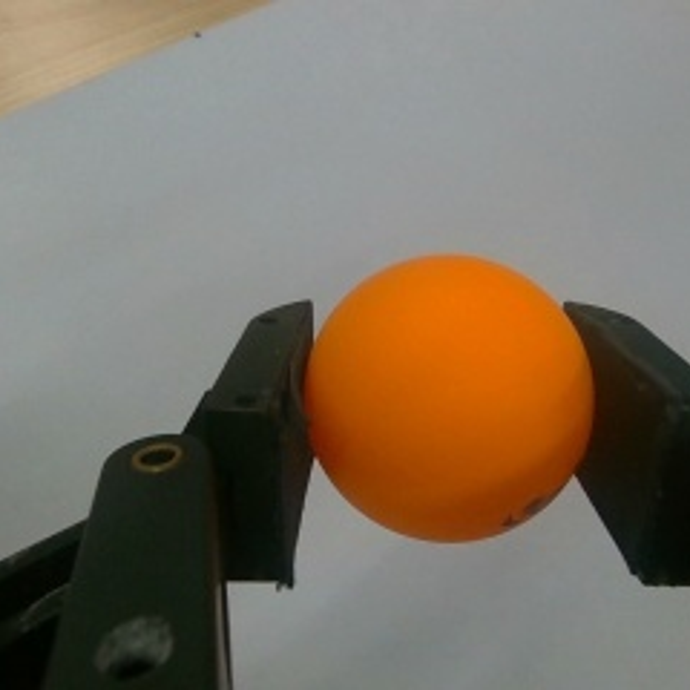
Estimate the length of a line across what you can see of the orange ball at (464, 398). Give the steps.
Real size ≈ 4.0 cm
Edge pixels: (306, 398), (590, 398)
Size in the image = 590 - 306 = 284 px
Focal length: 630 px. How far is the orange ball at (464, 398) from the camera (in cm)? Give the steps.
Depth = focal length · real size / size in the image = 630 · 4.0 / 284 = 8.9 cm
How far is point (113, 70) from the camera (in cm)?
28.7
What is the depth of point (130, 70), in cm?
28.8
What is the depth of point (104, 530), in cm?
6.1
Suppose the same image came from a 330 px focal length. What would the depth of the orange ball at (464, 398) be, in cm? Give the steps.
Depth = focal length · real size / size in the image = 330 · 4.0 / 284 = 4.6 cm
